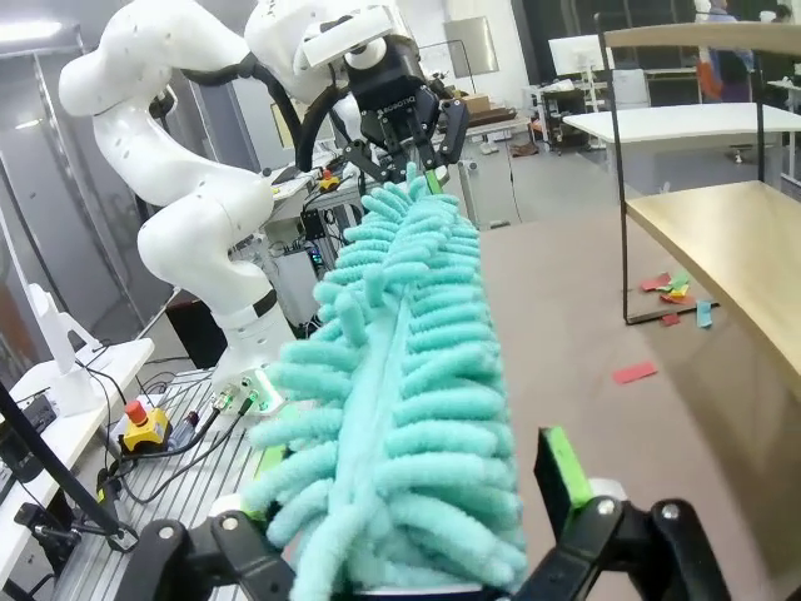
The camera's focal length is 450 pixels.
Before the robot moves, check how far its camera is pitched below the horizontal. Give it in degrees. 27 deg
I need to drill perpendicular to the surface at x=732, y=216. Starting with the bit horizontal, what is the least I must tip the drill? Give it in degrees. 90 deg
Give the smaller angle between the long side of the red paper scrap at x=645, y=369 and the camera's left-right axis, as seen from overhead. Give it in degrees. 2 deg
